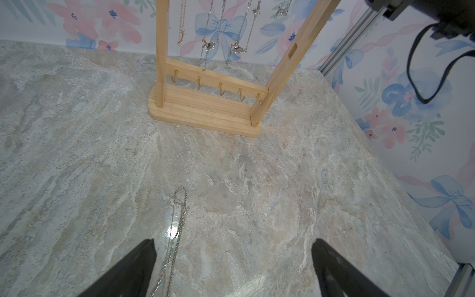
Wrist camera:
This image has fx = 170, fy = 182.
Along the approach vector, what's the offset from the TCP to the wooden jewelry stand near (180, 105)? about 29.0 centimeters
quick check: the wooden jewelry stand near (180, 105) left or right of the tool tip left
